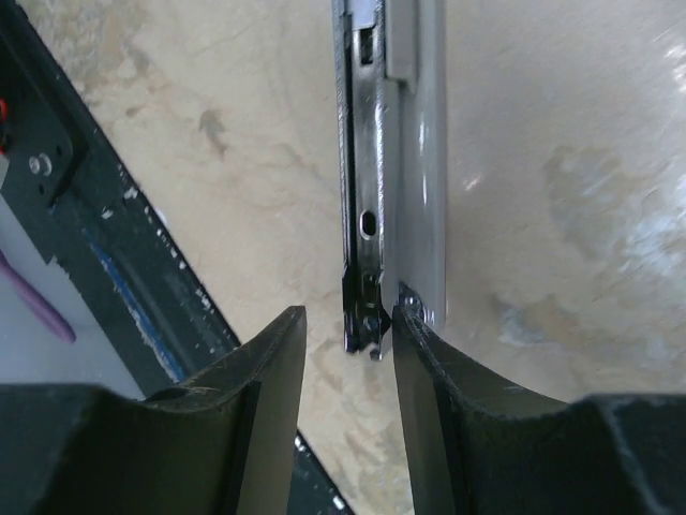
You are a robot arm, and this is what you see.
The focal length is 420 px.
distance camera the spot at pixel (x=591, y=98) About 4.9 in.
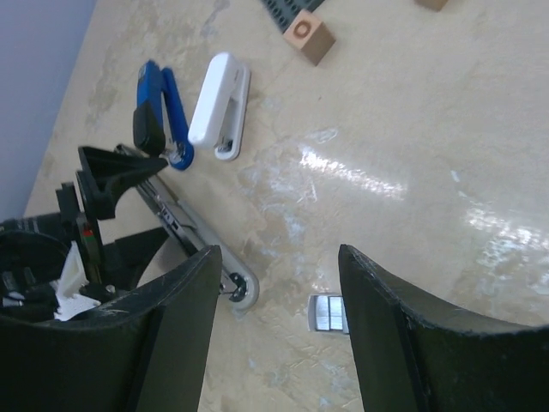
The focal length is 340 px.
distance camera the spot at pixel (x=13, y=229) About 10.1 in.
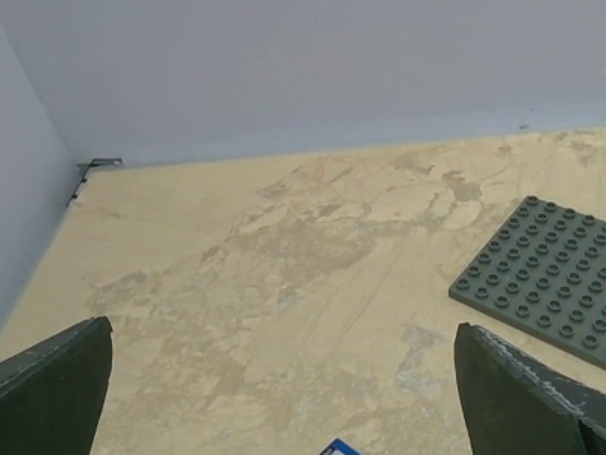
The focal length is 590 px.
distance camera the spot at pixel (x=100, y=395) About 5.5 in.
